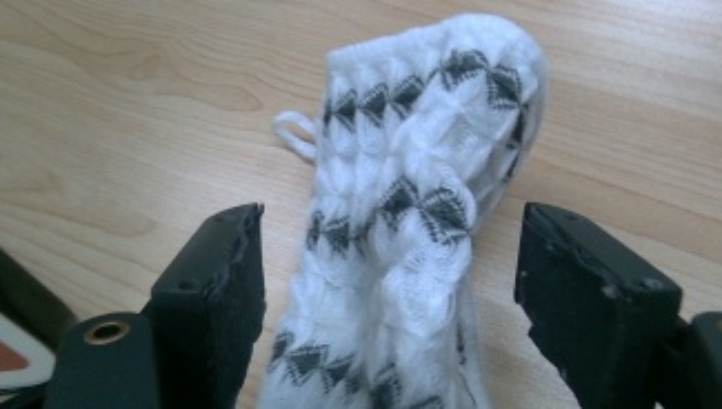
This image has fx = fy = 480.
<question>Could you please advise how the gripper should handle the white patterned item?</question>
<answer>Grip gently, avoid snagging it</answer>
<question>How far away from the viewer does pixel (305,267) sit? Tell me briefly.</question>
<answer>Somewhere near 0.13 metres.</answer>
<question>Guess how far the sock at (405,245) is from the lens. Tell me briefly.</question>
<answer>Somewhere near 0.09 metres.</answer>
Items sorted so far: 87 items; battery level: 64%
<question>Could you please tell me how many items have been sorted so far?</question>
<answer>So far, 87 items have been sorted.</answer>
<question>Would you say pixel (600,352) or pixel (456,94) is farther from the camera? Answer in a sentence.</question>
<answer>That would be pixel (456,94).</answer>
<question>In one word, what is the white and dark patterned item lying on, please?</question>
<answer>Table</answer>
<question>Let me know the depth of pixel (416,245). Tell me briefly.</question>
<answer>Maybe 0.09 metres.</answer>
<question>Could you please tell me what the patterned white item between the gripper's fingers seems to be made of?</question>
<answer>Knitted yarn</answer>
